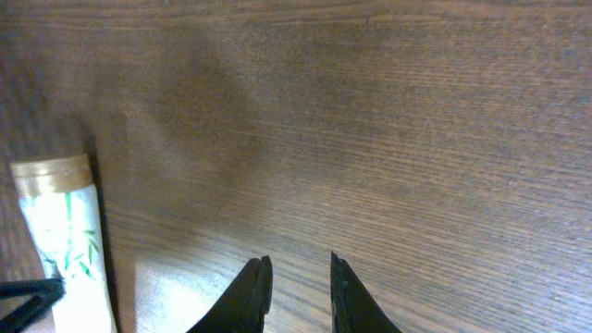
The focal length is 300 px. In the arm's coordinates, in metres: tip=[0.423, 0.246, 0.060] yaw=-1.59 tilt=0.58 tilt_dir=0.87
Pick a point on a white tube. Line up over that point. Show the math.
White tube: at (58, 203)
Spot straight below the gripper: (352, 225)
Offset right in the image: about -0.210 m
Offset up in the image: about -0.003 m
Image right, in the arm's axes = (cos(yaw), sin(yaw)) = (cos(-1.59), sin(-1.59)) = (-0.019, -1.000)
Image up, in the arm's axes = (-sin(yaw), cos(yaw)) = (1.000, -0.019)
Move = offset right * image right + offset up * image up = -0.210 * (-0.019, -1.000) + (-0.003) * (1.000, -0.019) = (0.001, 0.210) m
Goal = tip + move = (0.423, 0.246) + (0.001, 0.210) = (0.424, 0.456) m
Distance to move = sqrt(0.001^2 + 0.210^2) = 0.210 m
Lined up before moving (within 0.02 m)? 0.210 >= 0.02, so no
